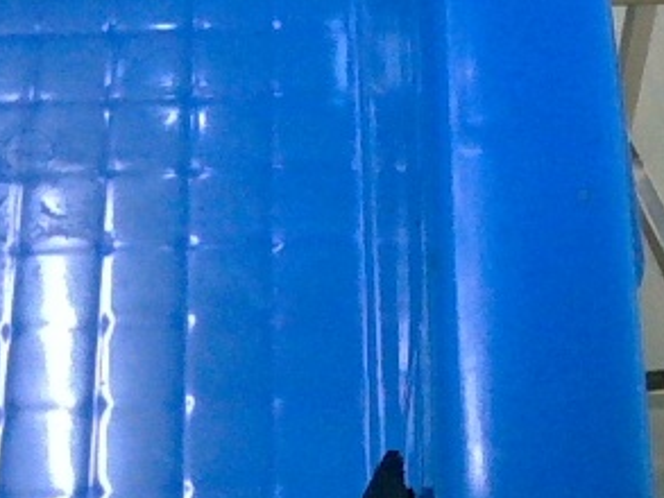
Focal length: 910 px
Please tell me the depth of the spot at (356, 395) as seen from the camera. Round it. I'd estimate 9 in.
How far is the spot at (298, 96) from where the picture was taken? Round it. Approximately 10 in.
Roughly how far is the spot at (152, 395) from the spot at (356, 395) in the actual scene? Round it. That's roughly 2 in.
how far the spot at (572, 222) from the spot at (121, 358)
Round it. Around 7 in.
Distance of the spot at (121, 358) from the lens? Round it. It's roughly 9 in from the lens.
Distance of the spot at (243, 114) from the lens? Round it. The camera is 10 in from the spot at (243, 114).
